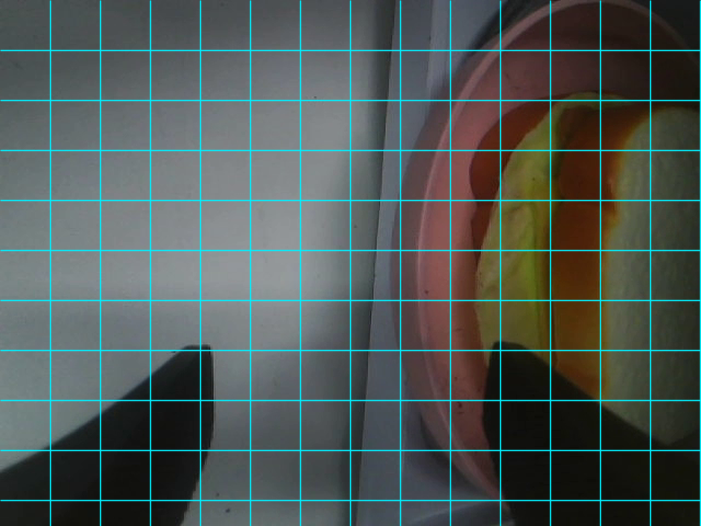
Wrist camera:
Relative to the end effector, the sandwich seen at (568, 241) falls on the right.
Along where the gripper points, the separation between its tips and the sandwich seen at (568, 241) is 9 cm.
